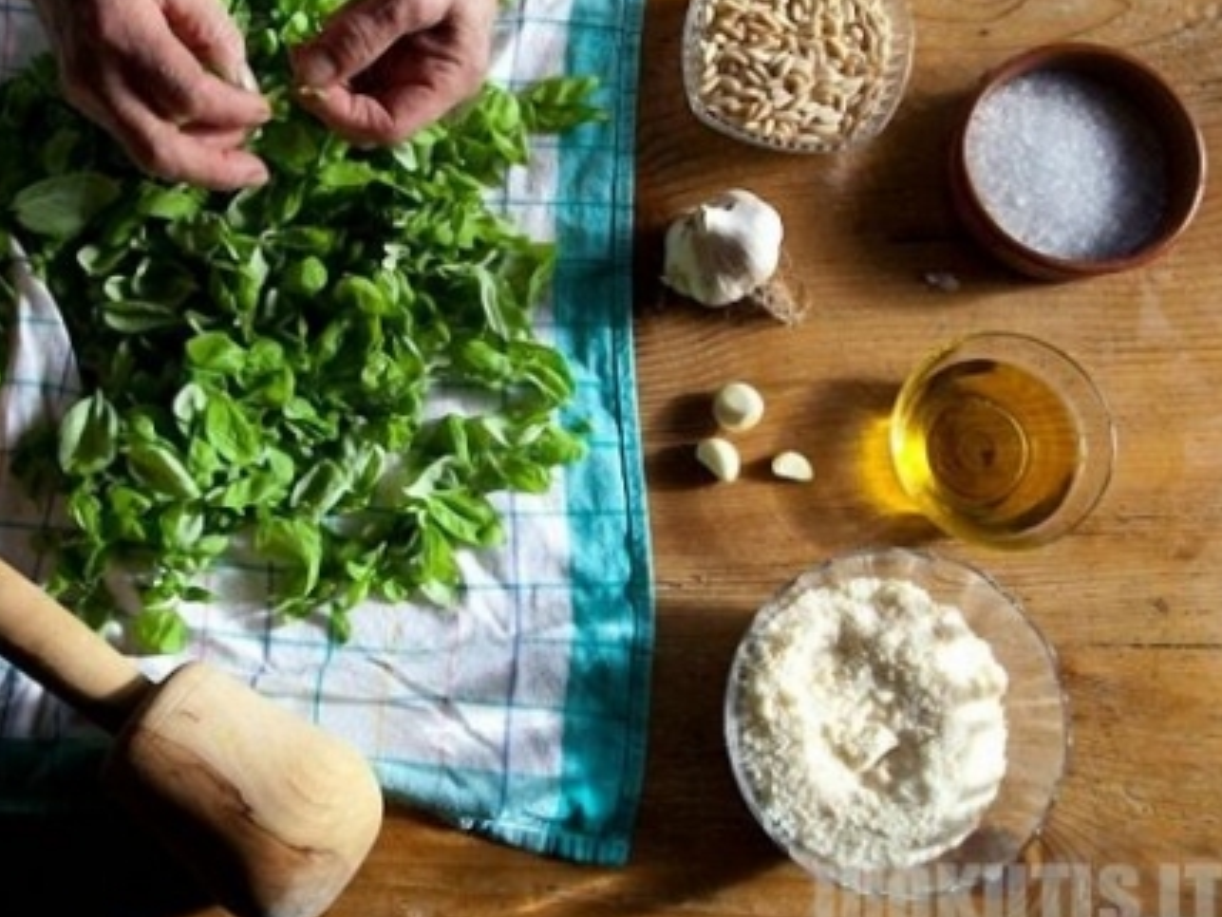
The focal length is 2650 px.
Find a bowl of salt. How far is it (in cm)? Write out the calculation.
Pixel: (1078, 163)
Endpoints: (952, 160), (1203, 163)
Size in the image = √((1203 − 952)² + (163 − 160)²) = 251 px
Actual size ≈ 10.6 cm
Distance = focal length × actual size / size in the image = 2650 × 10.6 / 251 = 111.9 cm
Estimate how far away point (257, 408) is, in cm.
107.3
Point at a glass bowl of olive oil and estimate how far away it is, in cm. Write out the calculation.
Pixel: (1001, 439)
Endpoints: (895, 400), (1109, 479)
Size in the image = √((1109 − 895)² + (479 − 400)²) = 228 px
Actual size ≈ 9.6 cm
Distance = focal length × actual size / size in the image = 2650 × 9.6 / 228 = 111.6 cm
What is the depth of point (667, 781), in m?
1.094
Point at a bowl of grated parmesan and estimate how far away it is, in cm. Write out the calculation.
Pixel: (895, 724)
Endpoints: (796, 579), (1001, 872)
Size in the image = √((1001 − 796)² + (872 − 579)²) = 358 px
Actual size ≈ 14.4 cm
Distance = focal length × actual size / size in the image = 2650 × 14.4 / 358 = 106.6 cm
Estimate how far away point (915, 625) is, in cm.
107.5
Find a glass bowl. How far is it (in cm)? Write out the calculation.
Pixel: (987, 804)
Endpoints: (750, 627), (1046, 815)
Size in the image = √((1046 − 750)² + (815 − 627)²) = 351 px
Actual size ≈ 14.3 cm
Distance = focal length × actual size / size in the image = 2650 × 14.3 / 351 = 108.0 cm
